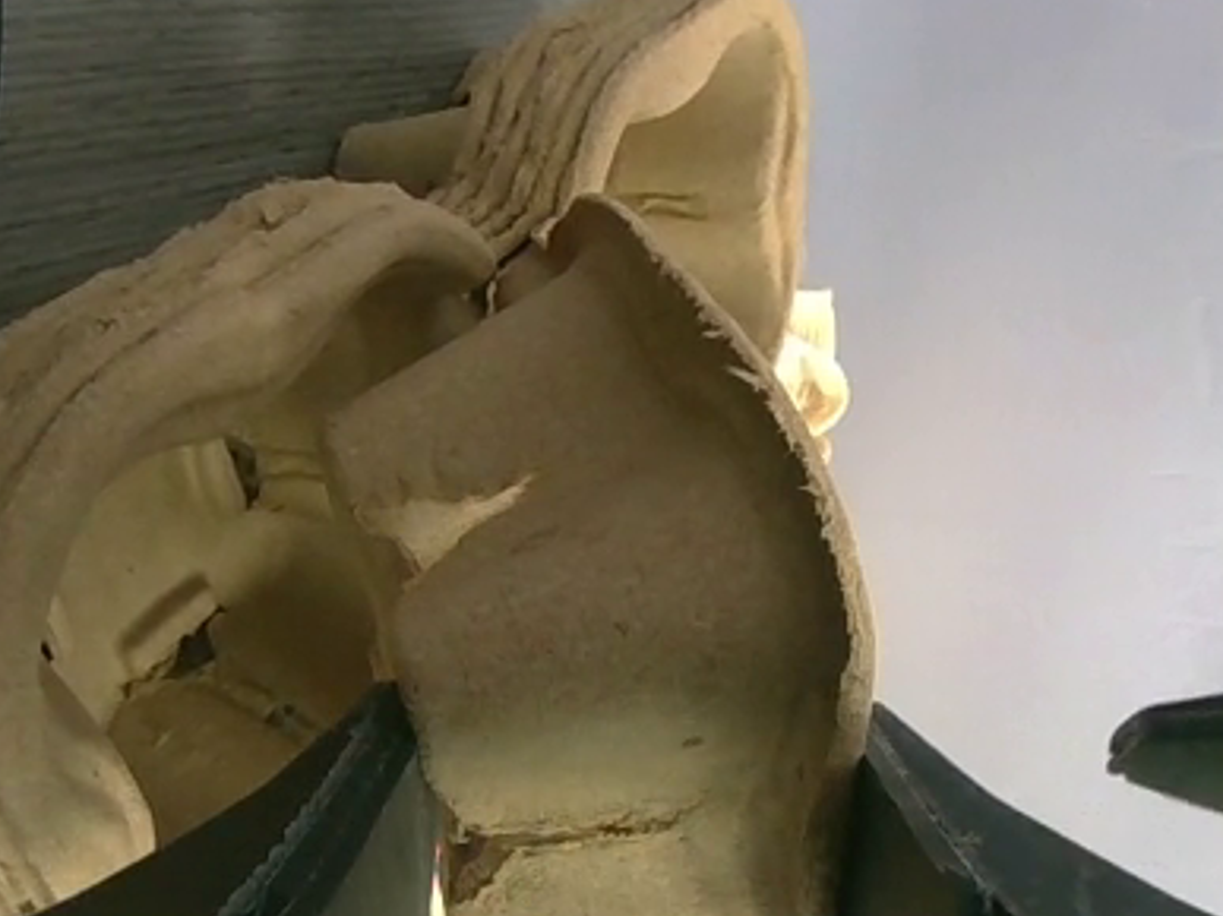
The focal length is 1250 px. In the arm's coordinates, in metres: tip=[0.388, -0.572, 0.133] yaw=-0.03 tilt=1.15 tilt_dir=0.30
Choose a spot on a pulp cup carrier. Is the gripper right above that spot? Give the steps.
Pulp cup carrier: at (90, 592)
Where the gripper would land: (87, 550)
Error right in the image: about -0.002 m
Error up in the image: about -0.006 m
Image right, in the arm's axes = (cos(yaw), sin(yaw)) = (cos(-0.03), sin(-0.03)) = (1.000, -0.030)
Image up, in the arm's axes = (-sin(yaw), cos(yaw)) = (0.030, 1.000)
Move = error right * image right + error up * image up = -0.002 * (1.000, -0.030) + (-0.006) * (0.030, 1.000) = (-0.002, -0.006) m
Goal = tip + move = (0.388, -0.572) + (-0.002, -0.006) = (0.386, -0.578) m
Distance to move = sqrt((-0.002)^2 + (-0.006)^2) = 0.006 m
Lined up (within 0.02 m)? 0.006 < 0.02, so yes
